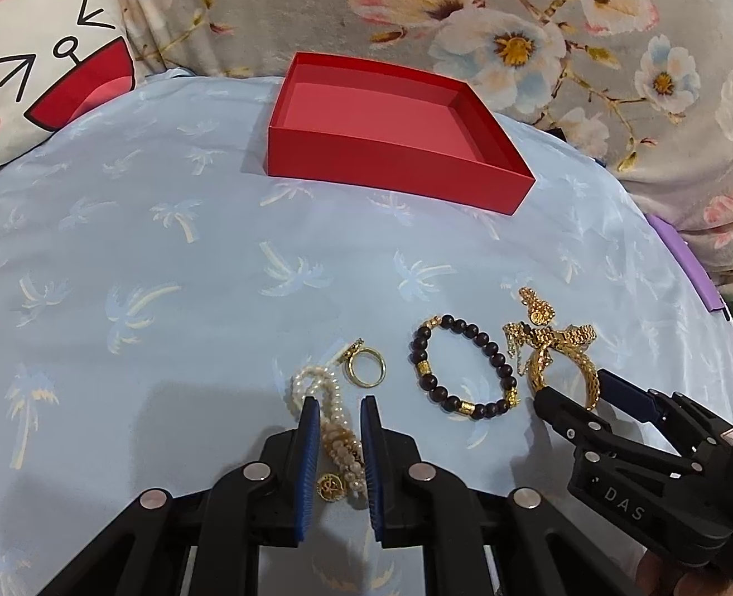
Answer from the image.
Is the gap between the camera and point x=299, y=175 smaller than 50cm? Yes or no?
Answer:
Yes.
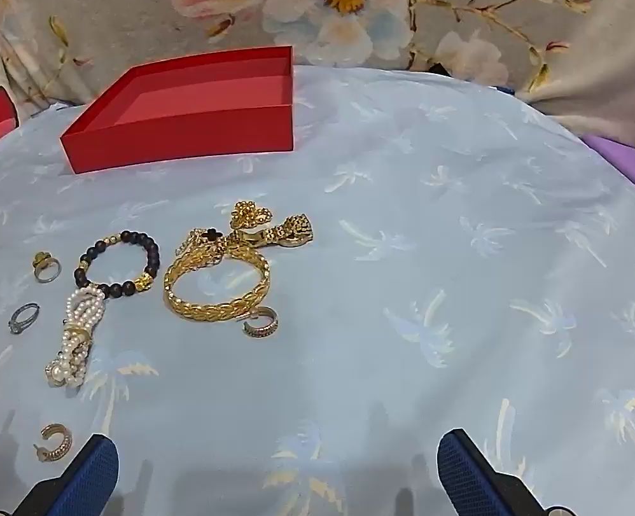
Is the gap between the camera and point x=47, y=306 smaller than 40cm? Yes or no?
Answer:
Yes.
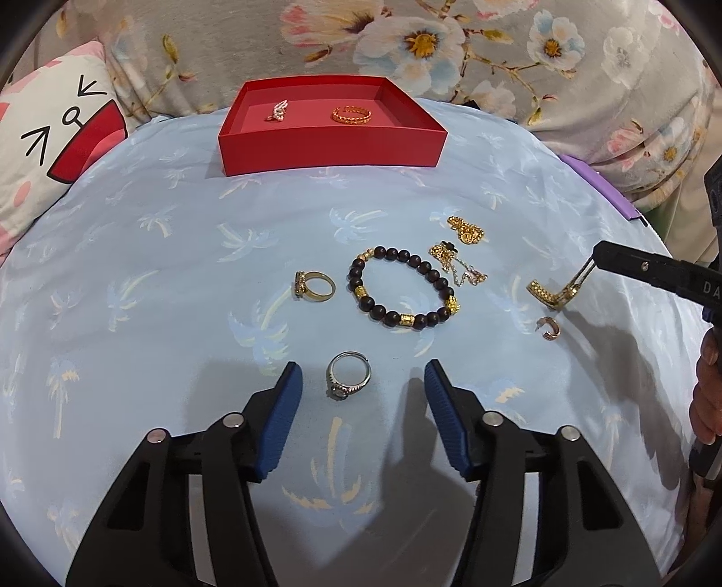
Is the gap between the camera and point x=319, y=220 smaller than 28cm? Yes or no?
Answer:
Yes.
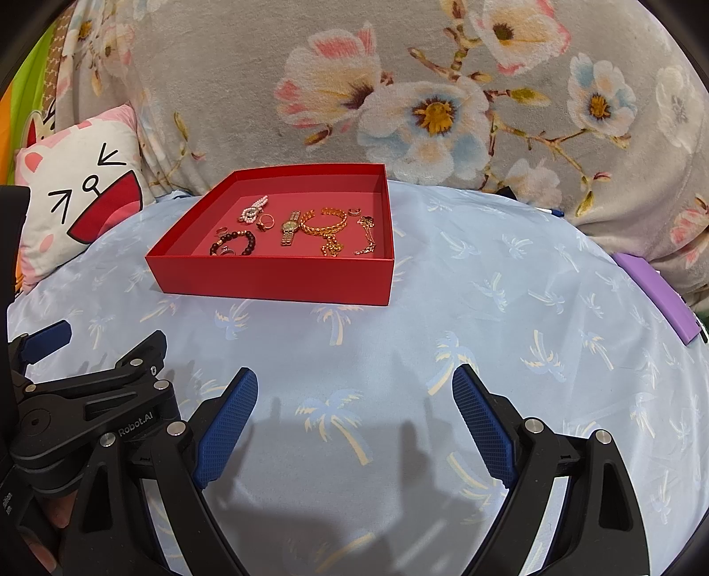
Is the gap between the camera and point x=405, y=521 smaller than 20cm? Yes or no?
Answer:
Yes.
